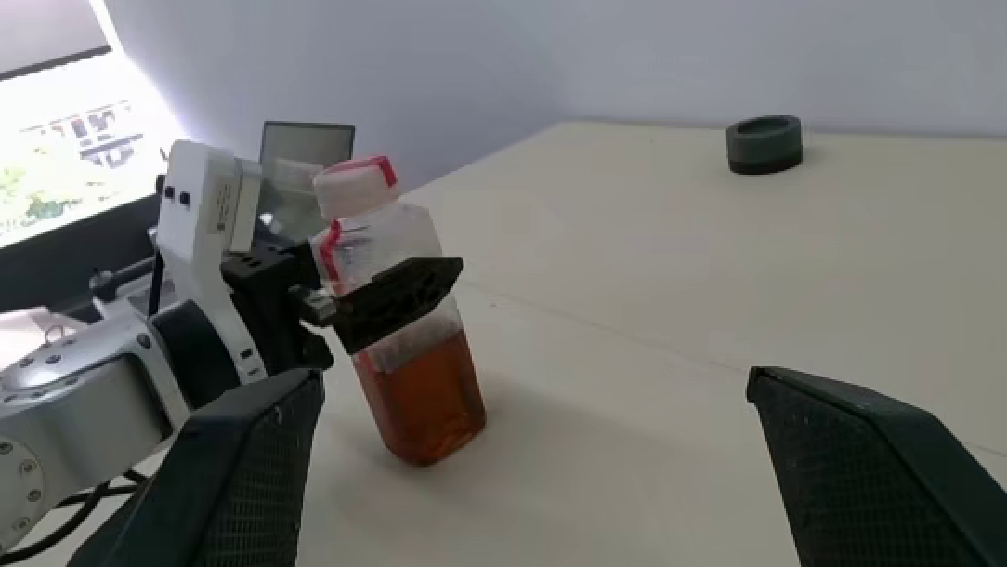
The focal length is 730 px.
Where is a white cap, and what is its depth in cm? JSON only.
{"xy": [357, 184], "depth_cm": 33.4}
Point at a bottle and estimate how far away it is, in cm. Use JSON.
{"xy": [417, 378], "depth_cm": 37.4}
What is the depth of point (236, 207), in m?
0.299
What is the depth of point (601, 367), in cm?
43.9
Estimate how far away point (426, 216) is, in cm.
35.7
